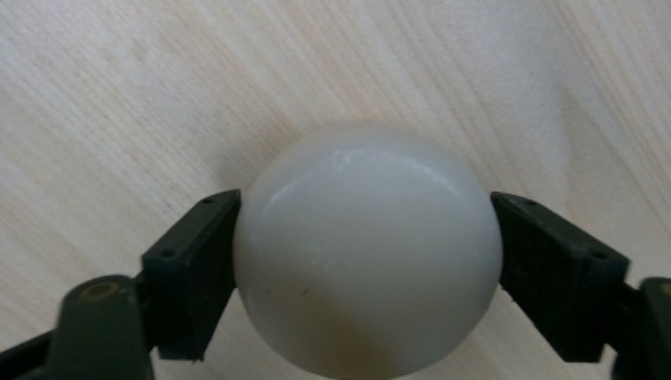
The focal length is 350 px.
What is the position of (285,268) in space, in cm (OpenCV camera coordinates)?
(-1.1, 1.7, 7.6)

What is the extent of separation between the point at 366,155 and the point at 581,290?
49 mm

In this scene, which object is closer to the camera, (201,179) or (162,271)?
(162,271)

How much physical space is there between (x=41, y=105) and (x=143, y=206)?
4.0cm

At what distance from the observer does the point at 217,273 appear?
7.6 centimetres

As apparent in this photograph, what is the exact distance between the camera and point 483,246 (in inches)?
3.04

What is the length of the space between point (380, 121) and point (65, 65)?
0.299 ft

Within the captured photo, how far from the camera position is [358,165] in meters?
0.07

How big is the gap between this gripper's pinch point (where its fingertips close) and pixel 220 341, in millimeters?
71

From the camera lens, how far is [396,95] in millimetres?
102

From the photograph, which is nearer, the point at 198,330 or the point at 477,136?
the point at 198,330

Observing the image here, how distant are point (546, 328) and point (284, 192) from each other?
0.208 ft

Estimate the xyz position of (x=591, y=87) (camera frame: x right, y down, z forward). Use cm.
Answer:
(7.8, -3.1, 10.3)

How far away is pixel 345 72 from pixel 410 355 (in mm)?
77

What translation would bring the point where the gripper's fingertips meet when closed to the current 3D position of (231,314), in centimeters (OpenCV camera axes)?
(-4.5, 3.7, 0.9)

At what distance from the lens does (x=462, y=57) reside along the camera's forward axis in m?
0.10

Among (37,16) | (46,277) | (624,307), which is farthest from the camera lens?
(46,277)

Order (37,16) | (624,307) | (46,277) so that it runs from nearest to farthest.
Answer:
1. (624,307)
2. (37,16)
3. (46,277)

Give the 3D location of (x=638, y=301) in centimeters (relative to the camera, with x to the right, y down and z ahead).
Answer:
(5.4, 2.0, 6.1)

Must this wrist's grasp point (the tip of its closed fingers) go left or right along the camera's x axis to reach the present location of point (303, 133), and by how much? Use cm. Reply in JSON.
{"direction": "left", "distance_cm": 1.8}

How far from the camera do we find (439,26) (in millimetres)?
97

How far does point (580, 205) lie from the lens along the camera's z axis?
114 millimetres

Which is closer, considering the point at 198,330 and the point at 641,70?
the point at 198,330

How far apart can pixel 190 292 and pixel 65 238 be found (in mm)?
75

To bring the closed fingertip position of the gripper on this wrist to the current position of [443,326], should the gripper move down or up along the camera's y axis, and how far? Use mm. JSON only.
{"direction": "down", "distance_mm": 25}

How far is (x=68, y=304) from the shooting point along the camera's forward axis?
59 millimetres

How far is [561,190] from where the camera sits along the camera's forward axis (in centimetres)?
11.3
